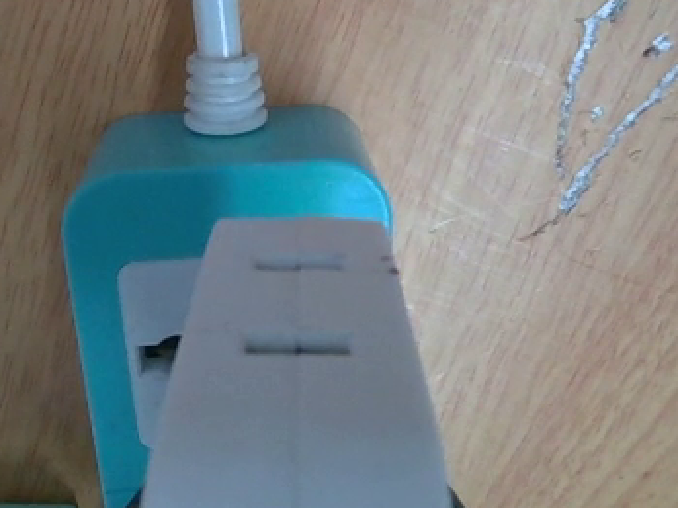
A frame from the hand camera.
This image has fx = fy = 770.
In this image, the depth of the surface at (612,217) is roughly 15.2cm.
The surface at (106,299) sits 11.2cm from the camera.
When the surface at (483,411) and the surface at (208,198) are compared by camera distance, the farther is the surface at (483,411).
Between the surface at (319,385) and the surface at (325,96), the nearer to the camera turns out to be the surface at (319,385).
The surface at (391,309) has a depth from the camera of 7.4cm.
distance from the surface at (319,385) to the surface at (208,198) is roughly 5.1cm
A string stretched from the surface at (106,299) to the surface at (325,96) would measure 5.2cm.
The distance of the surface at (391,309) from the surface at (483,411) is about 10.2cm.
